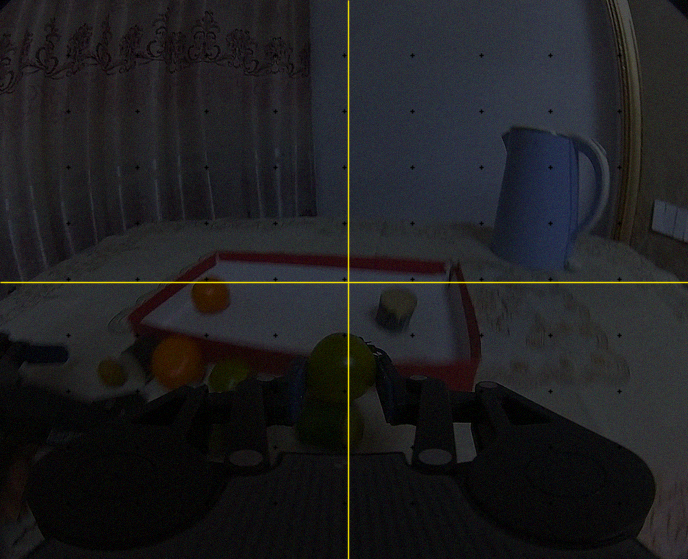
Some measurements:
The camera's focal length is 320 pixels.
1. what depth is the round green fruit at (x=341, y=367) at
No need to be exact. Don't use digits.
Thirteen centimetres.
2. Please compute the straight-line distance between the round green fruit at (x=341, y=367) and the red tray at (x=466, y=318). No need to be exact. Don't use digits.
Eighteen centimetres.
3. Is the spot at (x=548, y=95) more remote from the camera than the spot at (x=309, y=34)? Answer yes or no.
No.
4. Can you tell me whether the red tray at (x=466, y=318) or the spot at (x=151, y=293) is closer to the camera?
The red tray at (x=466, y=318).
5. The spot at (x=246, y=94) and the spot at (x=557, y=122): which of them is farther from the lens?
The spot at (x=246, y=94).
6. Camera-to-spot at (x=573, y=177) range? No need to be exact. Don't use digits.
Thirty-eight centimetres.
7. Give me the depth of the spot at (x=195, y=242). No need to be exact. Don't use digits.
Fifty-eight centimetres.
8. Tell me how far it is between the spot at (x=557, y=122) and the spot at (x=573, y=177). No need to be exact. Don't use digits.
Sixty-two centimetres.
